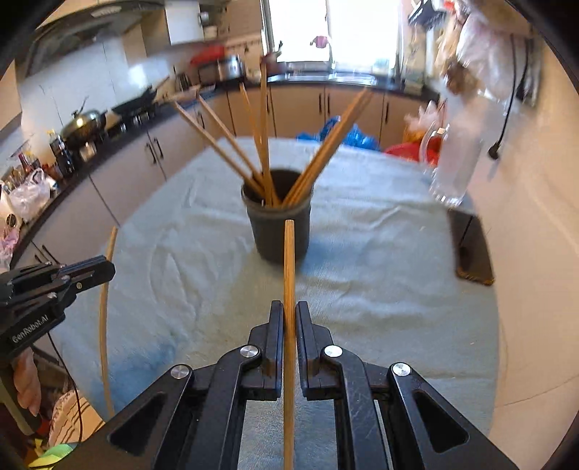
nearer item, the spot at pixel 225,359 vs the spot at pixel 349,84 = the spot at pixel 225,359
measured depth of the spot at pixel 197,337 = 234 mm
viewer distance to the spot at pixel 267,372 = 71 mm
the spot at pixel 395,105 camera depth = 990 mm
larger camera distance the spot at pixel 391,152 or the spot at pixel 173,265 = the spot at pixel 391,152
